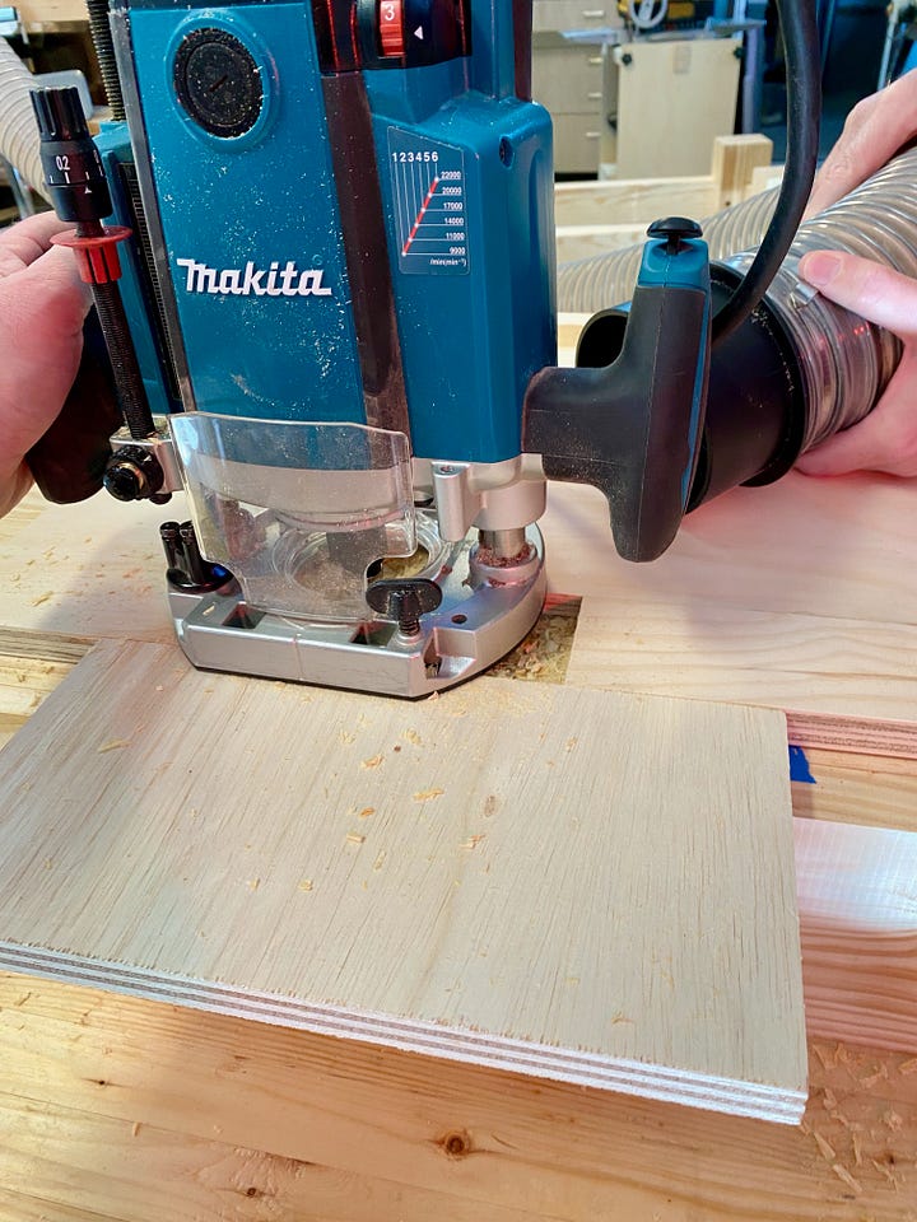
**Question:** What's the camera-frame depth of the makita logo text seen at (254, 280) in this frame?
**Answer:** 21.5 inches

